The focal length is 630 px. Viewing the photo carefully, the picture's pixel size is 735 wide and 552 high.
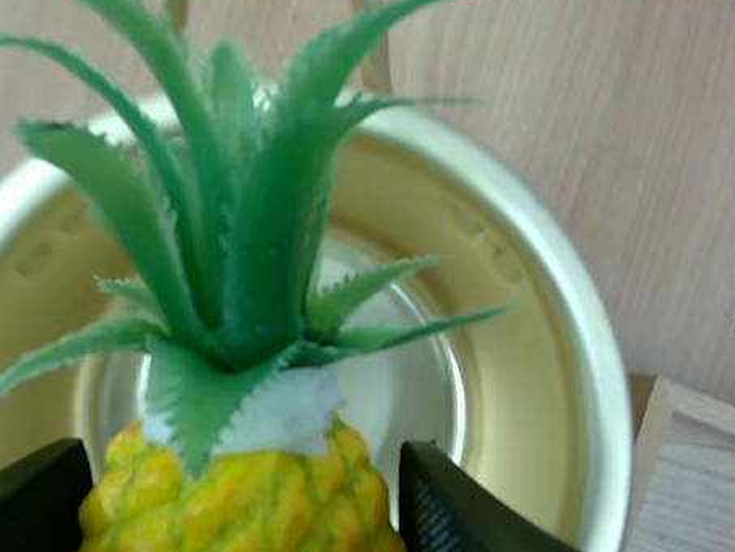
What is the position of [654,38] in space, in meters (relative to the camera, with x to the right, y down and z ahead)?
(0.104, -0.086, 0.239)

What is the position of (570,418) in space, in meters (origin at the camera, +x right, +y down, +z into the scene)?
(0.047, 0.033, 0.149)

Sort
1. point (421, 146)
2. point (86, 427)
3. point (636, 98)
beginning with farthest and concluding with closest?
point (636, 98)
point (86, 427)
point (421, 146)

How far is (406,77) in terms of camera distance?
227 mm

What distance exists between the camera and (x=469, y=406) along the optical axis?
20.4 centimetres

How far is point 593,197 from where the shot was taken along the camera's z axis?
228mm

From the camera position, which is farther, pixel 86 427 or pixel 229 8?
pixel 229 8

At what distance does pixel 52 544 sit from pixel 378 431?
11.9cm

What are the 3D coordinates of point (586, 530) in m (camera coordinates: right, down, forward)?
(0.048, 0.056, 0.140)

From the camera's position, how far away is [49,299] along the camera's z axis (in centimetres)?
16.2

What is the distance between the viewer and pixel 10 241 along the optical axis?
137mm

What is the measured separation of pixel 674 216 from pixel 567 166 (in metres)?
0.04

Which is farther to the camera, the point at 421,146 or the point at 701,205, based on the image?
the point at 701,205

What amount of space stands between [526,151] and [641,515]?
127 millimetres

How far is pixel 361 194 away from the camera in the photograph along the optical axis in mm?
177

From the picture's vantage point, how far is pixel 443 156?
0.482ft

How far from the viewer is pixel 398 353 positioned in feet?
0.69

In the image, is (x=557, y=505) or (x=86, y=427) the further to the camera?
(x=86, y=427)

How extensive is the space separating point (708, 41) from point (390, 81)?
0.12m

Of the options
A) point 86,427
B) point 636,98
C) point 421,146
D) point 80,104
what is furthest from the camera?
point 636,98

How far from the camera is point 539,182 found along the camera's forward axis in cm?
22.7

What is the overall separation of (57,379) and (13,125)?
94 millimetres

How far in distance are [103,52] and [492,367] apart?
17.0 cm
